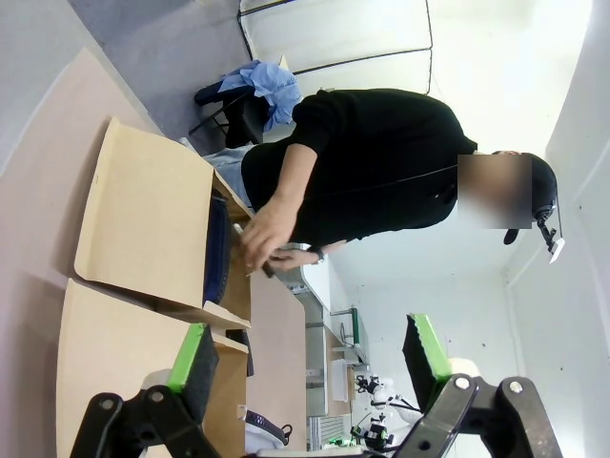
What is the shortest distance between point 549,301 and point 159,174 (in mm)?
3107

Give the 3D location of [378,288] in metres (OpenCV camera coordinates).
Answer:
(0.852, 0.629, 3.897)

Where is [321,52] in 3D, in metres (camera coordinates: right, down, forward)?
(0.156, -1.704, 2.932)

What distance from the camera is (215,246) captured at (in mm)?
539

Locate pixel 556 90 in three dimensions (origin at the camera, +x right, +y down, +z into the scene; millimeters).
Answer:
(2268, -1299, 2337)

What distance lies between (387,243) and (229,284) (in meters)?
2.988

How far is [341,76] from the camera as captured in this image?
120.95 inches

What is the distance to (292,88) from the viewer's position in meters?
2.206

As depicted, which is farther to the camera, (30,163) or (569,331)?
(569,331)

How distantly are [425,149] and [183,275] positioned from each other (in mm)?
619

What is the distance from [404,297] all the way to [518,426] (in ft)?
12.610

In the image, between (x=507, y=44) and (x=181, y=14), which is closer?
(x=181, y=14)

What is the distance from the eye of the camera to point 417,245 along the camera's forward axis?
3411 millimetres

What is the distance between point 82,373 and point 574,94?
3.221 meters

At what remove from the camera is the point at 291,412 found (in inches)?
39.30

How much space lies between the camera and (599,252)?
1761 millimetres

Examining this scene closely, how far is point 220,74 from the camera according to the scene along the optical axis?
2.446 meters

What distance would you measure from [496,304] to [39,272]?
3.829 m

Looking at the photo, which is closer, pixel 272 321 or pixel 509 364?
pixel 272 321

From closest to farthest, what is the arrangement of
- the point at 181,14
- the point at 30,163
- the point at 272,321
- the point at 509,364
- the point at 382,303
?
the point at 30,163, the point at 272,321, the point at 181,14, the point at 509,364, the point at 382,303

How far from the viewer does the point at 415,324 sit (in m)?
0.131

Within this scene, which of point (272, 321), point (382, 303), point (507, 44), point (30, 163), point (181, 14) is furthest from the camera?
point (382, 303)

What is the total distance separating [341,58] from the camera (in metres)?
2.942
